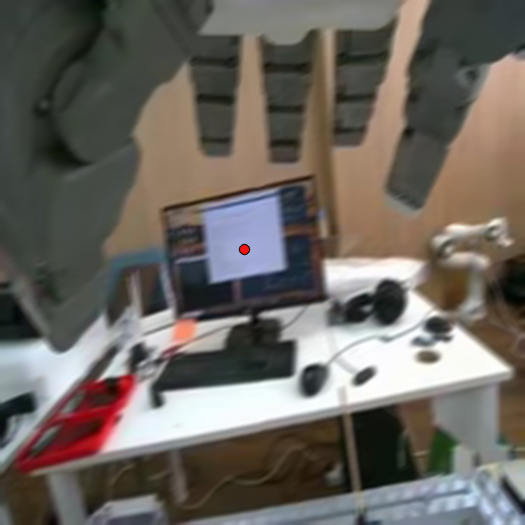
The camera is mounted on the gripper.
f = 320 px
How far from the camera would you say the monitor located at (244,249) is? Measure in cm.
~110.2 centimetres

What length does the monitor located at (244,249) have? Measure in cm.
~52.2 centimetres

